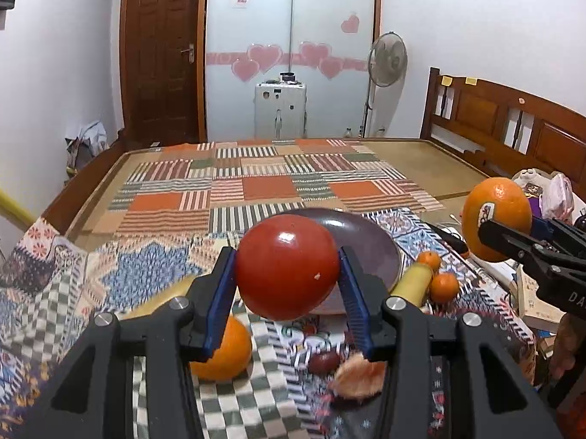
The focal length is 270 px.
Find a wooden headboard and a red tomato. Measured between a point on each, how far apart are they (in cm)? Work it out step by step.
Wooden headboard: pixel (492, 115), depth ≈ 109.6 cm
Red tomato: pixel (286, 258), depth ≈ 9.8 cm
Difference across the image ≈ 119.4 cm
Depth difference = 109.6 − 9.8 = 99.8 cm
Distance = √(difference across the image² + depth difference²) = √(119.4² + 99.8²) = 155.6 cm
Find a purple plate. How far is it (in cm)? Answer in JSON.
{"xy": [377, 253], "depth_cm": 31.8}
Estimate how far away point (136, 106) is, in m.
2.364
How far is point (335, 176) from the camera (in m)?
1.039
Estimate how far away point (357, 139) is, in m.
1.528
